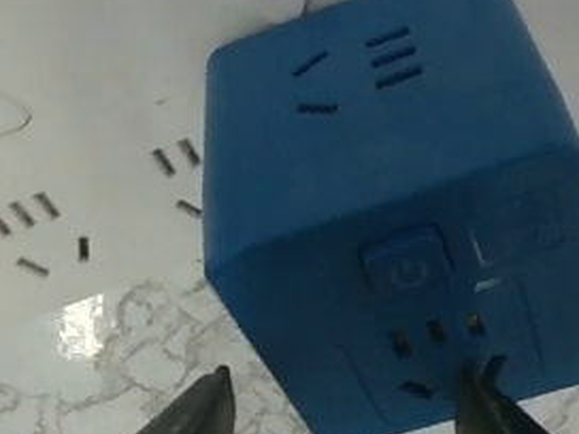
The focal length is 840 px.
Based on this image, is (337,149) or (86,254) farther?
(86,254)

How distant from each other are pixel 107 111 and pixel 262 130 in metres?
0.051

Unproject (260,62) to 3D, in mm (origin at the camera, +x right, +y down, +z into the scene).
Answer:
(-5, -30, 165)

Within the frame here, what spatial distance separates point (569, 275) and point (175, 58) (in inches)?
3.70

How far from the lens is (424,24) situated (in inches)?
6.07

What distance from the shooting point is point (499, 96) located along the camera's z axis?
0.434 ft

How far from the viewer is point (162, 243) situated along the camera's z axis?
205 mm

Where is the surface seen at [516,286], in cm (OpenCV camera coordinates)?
(3.7, 1.1, 13.4)

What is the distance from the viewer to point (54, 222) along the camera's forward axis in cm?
20.1

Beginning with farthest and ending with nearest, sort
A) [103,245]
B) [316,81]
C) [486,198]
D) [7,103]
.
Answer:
[103,245]
[7,103]
[316,81]
[486,198]

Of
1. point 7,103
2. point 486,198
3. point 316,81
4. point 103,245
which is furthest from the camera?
point 103,245

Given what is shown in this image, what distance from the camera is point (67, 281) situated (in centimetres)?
21.3

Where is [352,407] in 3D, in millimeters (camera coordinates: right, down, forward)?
(12, 35, 150)

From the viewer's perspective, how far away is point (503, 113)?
129 mm

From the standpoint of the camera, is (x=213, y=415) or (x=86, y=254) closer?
(x=213, y=415)

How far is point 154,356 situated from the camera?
243mm

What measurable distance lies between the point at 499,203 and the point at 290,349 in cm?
4.4

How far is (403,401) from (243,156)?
2.07 inches

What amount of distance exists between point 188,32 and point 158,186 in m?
0.037

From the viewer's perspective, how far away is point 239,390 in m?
0.244

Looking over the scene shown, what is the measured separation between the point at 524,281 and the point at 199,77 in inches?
3.34

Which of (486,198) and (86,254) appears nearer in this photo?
(486,198)

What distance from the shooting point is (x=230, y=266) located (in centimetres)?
13.2
